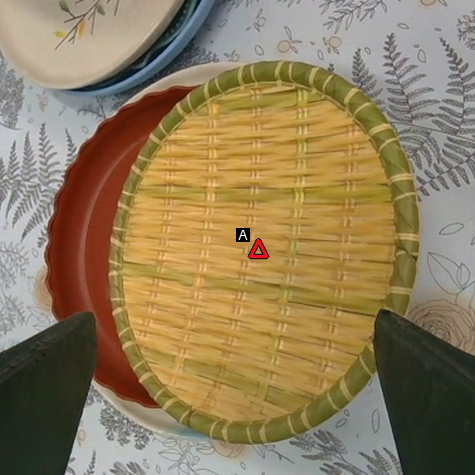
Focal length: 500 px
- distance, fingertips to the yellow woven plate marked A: 4 inches
